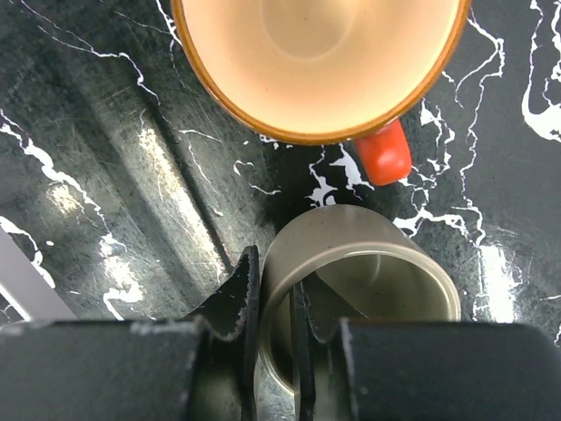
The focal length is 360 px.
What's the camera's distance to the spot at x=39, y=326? 3.4 centimetres.
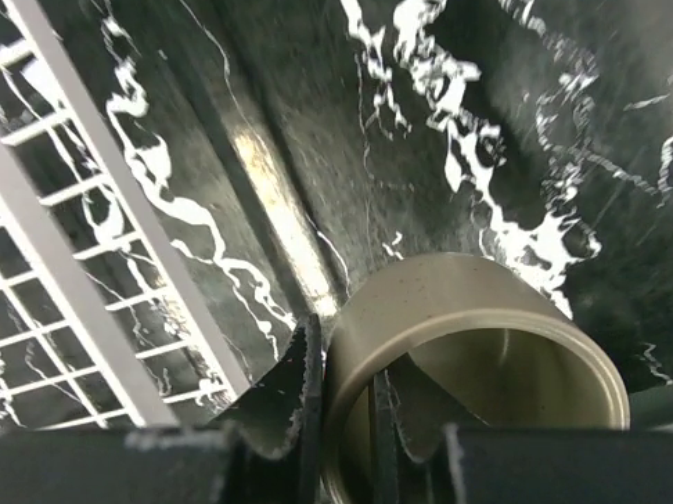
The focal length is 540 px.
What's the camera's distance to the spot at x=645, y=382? 26.1 centimetres.
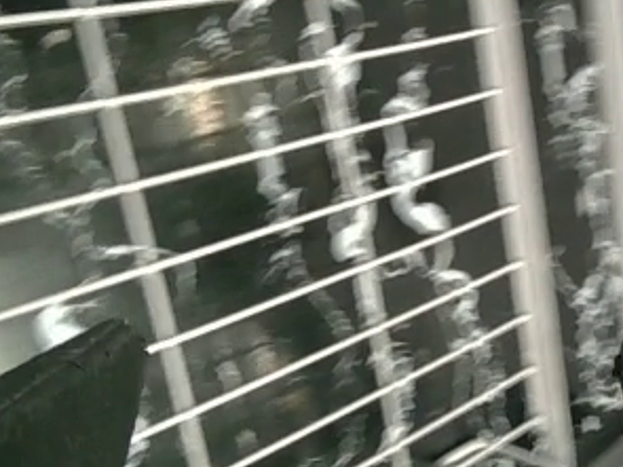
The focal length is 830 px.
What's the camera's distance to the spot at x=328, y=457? 37.5 centimetres.
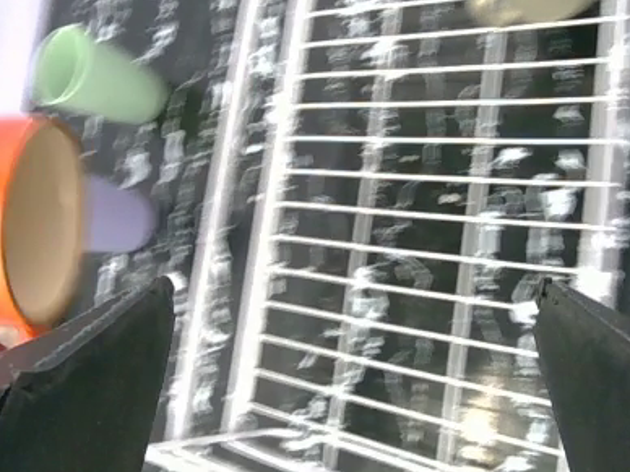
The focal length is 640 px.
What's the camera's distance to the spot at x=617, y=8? 41.7 centimetres.
